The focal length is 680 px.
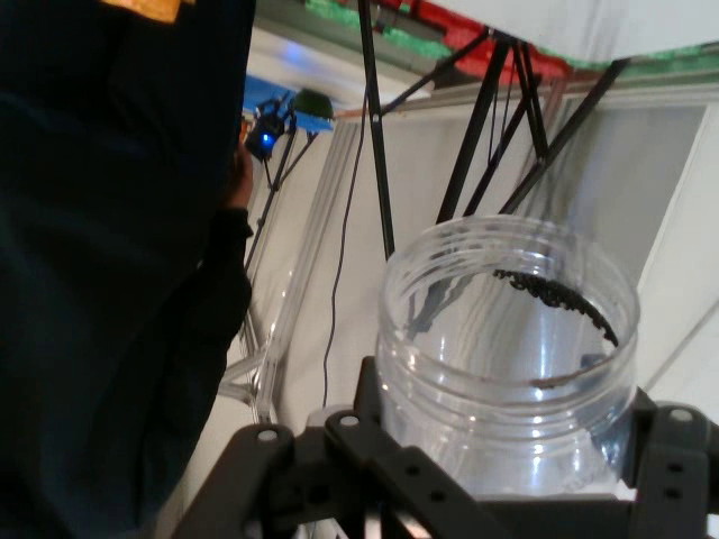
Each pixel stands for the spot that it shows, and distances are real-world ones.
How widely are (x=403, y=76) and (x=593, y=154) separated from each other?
1.289 feet

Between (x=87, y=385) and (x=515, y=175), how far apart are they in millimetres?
775

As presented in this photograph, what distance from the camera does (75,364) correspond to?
84.9 centimetres

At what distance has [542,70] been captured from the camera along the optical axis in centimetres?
107.3

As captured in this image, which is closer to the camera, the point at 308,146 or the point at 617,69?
the point at 617,69

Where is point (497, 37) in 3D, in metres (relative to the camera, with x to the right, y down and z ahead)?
(0.186, -0.316, 0.920)

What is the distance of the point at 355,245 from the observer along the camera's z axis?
2.339 m

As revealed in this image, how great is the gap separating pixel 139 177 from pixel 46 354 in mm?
251

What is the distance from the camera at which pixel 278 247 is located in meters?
3.591

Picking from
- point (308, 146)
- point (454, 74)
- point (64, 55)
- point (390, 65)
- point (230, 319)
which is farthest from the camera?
point (308, 146)

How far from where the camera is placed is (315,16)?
121.0cm

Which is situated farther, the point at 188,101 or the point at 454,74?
the point at 454,74

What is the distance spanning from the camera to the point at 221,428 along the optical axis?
331.9 cm

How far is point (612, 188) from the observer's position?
1.018m

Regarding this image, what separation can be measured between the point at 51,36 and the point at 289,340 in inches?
86.93

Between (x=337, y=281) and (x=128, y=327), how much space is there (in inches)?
58.74

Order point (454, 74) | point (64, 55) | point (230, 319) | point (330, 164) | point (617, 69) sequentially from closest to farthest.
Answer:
1. point (617, 69)
2. point (64, 55)
3. point (230, 319)
4. point (454, 74)
5. point (330, 164)

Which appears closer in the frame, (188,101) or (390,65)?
(188,101)

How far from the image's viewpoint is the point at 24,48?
86.0cm

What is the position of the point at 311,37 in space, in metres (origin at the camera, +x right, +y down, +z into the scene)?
(-0.084, -0.424, 1.233)

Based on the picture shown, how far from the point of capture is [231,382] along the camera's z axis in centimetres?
318.0

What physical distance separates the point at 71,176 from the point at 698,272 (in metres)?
0.777

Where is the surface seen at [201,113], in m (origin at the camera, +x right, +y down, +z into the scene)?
(-0.215, -0.218, 0.937)
